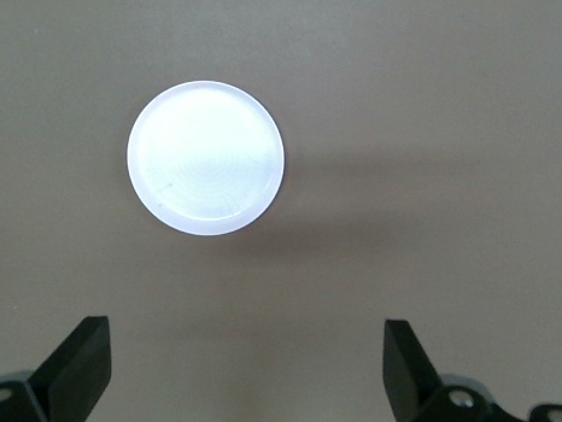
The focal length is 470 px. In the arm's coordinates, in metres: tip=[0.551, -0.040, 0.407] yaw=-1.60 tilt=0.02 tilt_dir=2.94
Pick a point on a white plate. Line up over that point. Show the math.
White plate: at (204, 153)
Spot straight below the gripper: (270, 166)
Gap right in the image ~ -0.078 m
Gap up in the image ~ 0.015 m
Image right, in the arm's axes = (cos(yaw), sin(yaw)) = (cos(-1.60), sin(-1.60)) = (-0.029, -1.000)
Image up, in the arm's axes = (-sin(yaw), cos(yaw)) = (1.000, -0.029)
Move = gap right * image right + gap up * image up = -0.078 * (-0.029, -1.000) + 0.015 * (1.000, -0.029) = (0.017, 0.078) m
Target = tip + move = (0.551, -0.040) + (0.017, 0.078) = (0.568, 0.038) m
Length of the move = sqrt(0.017**2 + 0.078**2) = 0.080 m
Lined up already (within 0.02 m)? 0.080 >= 0.02, so no
